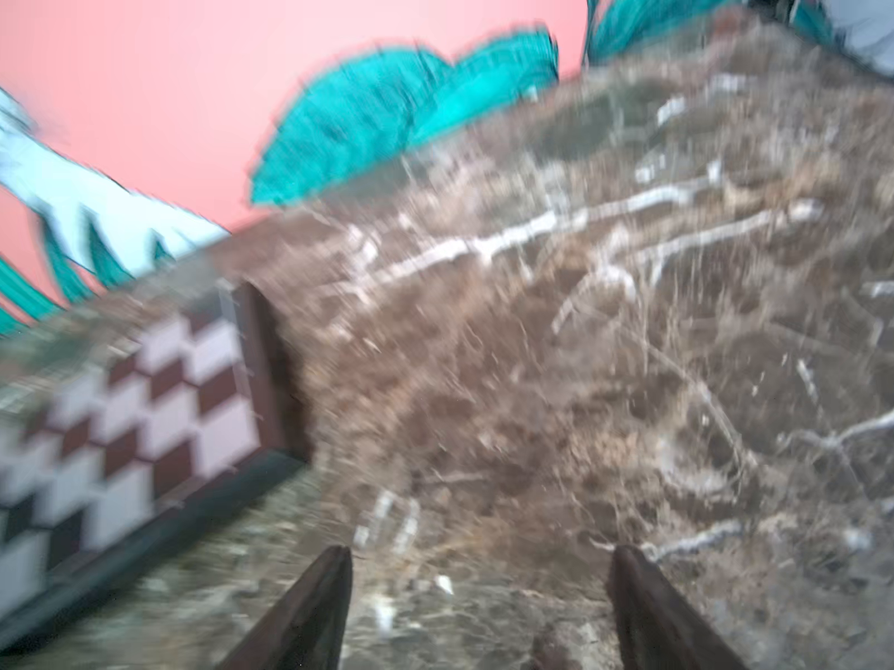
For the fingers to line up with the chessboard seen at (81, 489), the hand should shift 228 millimetres to the left.
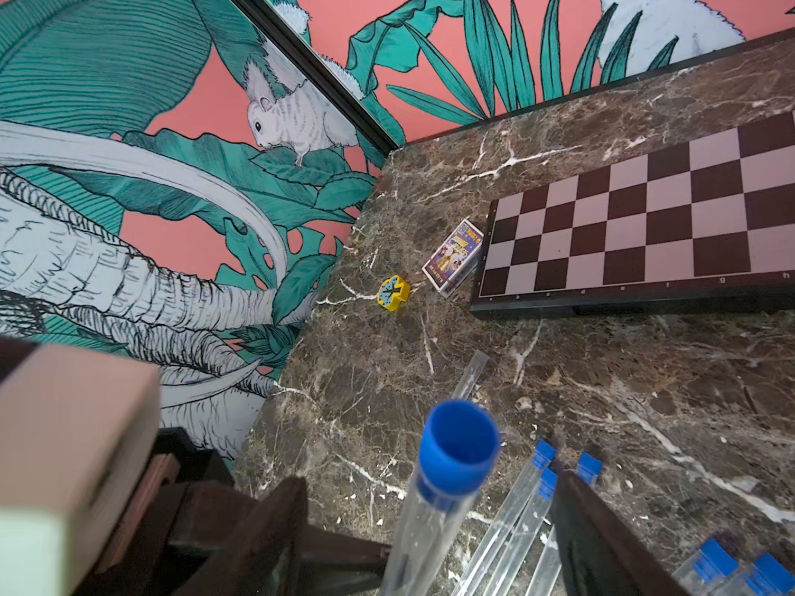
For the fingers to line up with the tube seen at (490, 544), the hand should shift 54 millimetres to the right.
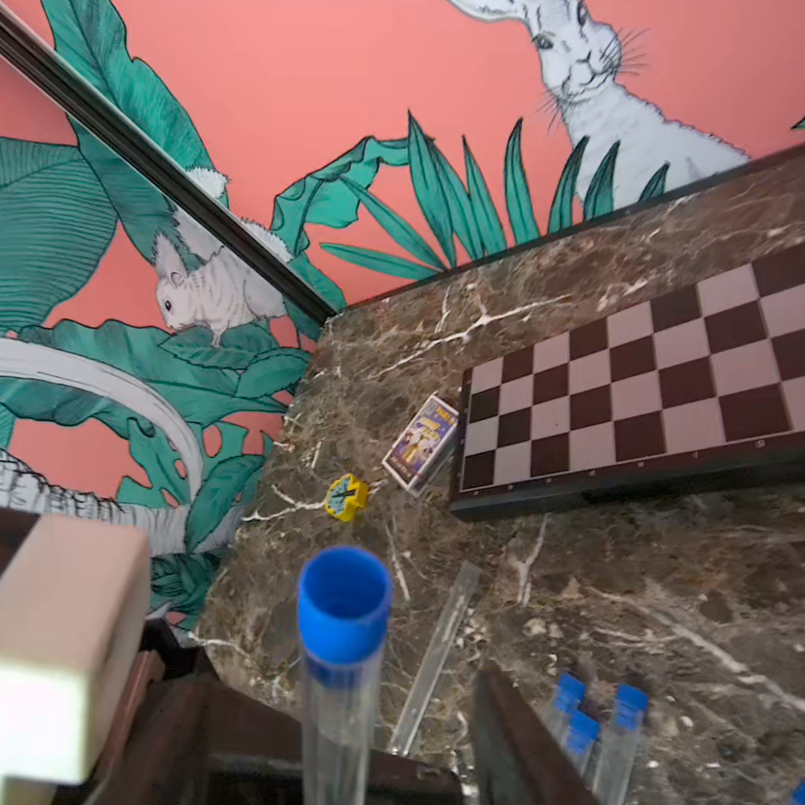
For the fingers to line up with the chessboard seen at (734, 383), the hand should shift 248 millimetres to the right.
